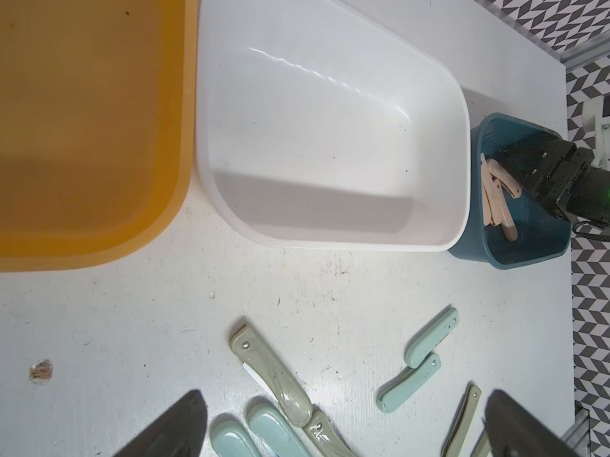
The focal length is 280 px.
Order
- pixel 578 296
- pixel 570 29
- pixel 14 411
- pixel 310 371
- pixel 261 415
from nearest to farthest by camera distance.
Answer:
pixel 14 411
pixel 261 415
pixel 310 371
pixel 570 29
pixel 578 296

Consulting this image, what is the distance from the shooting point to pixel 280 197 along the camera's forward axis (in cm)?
25.2

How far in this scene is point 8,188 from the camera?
17.9 centimetres

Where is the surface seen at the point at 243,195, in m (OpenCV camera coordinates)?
(-0.048, -0.024, 0.238)

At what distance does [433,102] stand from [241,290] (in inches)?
10.10

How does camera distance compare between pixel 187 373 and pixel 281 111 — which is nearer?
pixel 187 373

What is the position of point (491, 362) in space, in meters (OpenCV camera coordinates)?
(0.282, 0.190, 0.396)

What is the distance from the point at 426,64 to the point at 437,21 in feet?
0.556

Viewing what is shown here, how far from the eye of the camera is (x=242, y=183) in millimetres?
238

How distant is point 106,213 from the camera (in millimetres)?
197

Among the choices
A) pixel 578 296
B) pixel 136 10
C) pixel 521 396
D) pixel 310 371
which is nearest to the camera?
pixel 136 10

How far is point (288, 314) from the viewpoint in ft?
0.827

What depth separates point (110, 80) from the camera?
0.201m

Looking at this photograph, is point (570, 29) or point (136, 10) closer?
point (136, 10)

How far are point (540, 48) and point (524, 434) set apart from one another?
683mm

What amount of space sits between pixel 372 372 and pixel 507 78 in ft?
1.587

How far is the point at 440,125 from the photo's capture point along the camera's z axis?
29.3 cm

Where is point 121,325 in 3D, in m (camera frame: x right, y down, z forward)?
(-0.119, 0.061, 0.200)

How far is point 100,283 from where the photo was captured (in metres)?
0.196

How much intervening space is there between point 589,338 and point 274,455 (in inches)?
29.52

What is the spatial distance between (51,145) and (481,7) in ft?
1.785

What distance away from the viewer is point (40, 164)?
0.185 m

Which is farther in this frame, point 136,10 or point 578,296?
point 578,296
